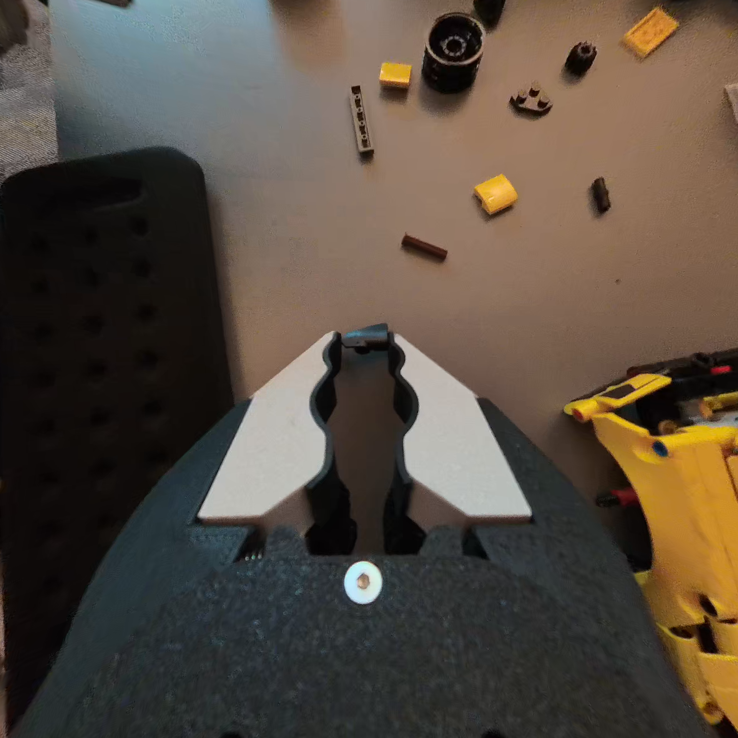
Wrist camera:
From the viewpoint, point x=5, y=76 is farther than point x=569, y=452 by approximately 18.0 centimetres.
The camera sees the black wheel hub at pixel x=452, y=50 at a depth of 16.4 centimetres.
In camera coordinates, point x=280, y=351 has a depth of 15.7 centimetres.
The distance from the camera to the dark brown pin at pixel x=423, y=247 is 15.6 centimetres.
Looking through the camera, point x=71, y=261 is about 14.3 centimetres away.
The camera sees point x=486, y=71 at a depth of 17.1 centimetres.
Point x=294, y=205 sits 16.6 centimetres from the camera.
